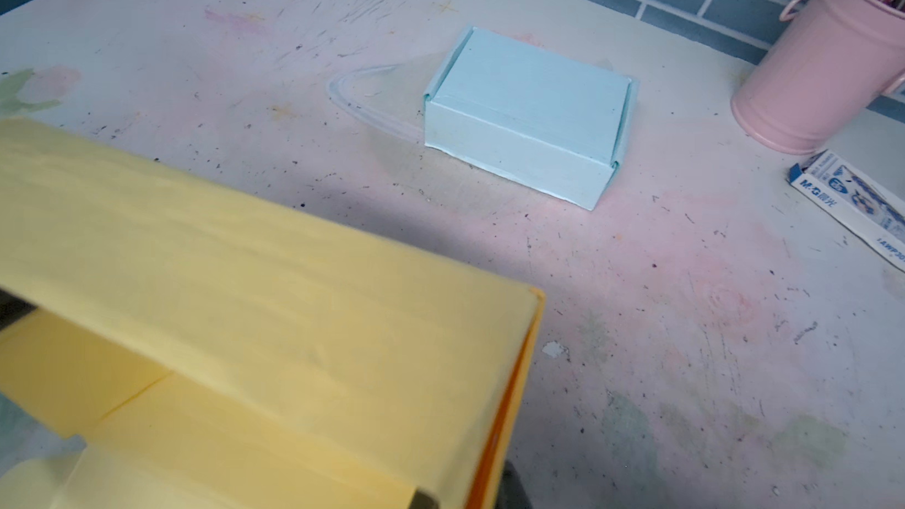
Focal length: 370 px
### how far away is the teal box seen at (x=530, y=113) from the camera in this shot
(1) 288 mm (2) 172 mm
1

### Is the yellow paper box seen at (x=280, y=361) inside 93 mm of the manipulator's finger tips?
(1) No (2) Yes
2

### What is the distance that the fingertips are from the pink cup?
(1) 407 mm (2) 203 mm
1

### Tell me the sideways distance I'd have to cover to line up with the teal box seen at (x=530, y=113).
(1) 55 mm to the left (2) 55 mm to the right
2

